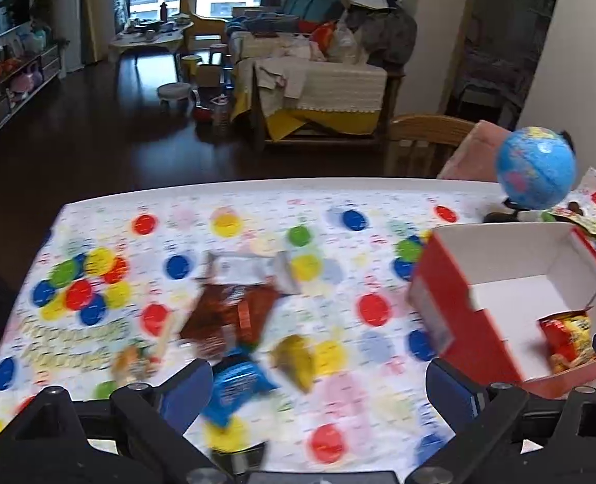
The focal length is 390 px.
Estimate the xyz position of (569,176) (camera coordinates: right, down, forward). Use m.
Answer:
(0.417, -0.111, 0.485)

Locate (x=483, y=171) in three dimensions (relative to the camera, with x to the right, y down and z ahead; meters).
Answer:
(0.501, -0.199, 0.954)

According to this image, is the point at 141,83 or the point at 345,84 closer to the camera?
the point at 345,84

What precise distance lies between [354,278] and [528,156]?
0.323 metres

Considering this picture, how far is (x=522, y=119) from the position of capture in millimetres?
1203

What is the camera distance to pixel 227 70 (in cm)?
280.7

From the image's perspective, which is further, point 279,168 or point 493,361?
point 279,168

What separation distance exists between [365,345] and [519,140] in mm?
394

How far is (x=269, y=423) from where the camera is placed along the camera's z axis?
0.343 meters

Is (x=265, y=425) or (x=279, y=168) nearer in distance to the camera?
(x=265, y=425)

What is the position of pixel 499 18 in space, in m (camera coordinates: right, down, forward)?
(2.208, -2.594, 3.398)

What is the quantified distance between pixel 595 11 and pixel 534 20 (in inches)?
96.99

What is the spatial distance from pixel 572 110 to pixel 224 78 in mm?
2485

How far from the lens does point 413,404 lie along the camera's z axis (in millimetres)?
369

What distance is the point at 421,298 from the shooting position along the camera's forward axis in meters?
0.452

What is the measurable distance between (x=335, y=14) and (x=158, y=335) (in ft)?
9.290

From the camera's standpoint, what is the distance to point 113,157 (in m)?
2.136

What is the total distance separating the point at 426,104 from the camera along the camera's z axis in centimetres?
222.7

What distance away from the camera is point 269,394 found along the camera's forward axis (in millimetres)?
368

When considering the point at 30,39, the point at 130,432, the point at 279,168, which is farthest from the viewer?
the point at 30,39

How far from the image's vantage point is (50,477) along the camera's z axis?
49 millimetres

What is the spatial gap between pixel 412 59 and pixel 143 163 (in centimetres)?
167.1

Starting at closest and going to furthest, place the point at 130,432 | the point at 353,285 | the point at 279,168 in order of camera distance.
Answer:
1. the point at 130,432
2. the point at 353,285
3. the point at 279,168
